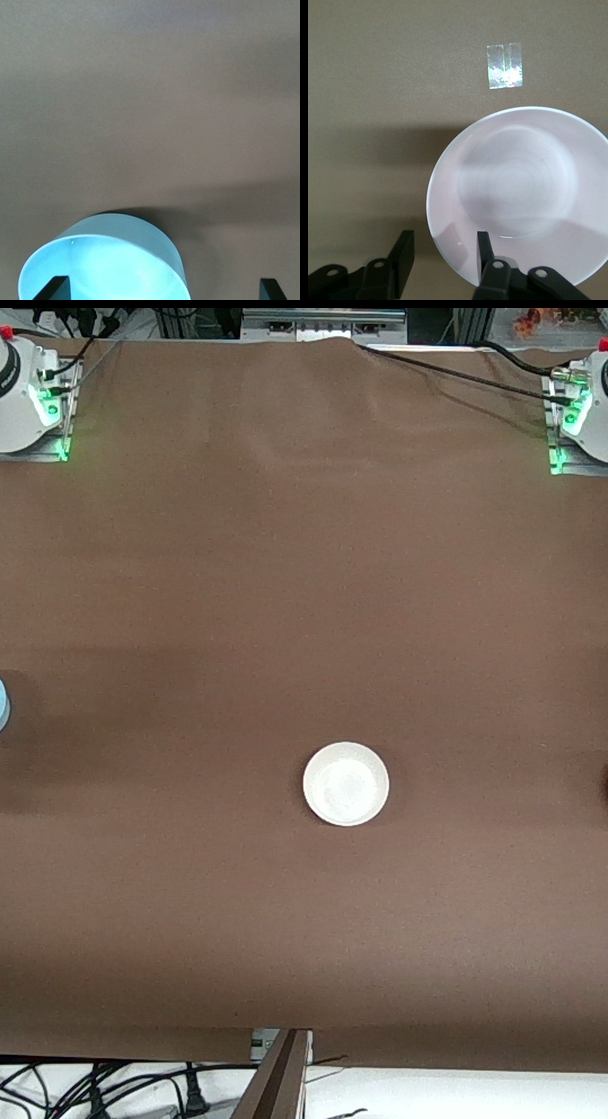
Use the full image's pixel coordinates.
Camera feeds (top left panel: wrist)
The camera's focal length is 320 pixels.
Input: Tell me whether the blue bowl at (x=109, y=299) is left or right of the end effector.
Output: left
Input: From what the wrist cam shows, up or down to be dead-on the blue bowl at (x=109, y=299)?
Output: down
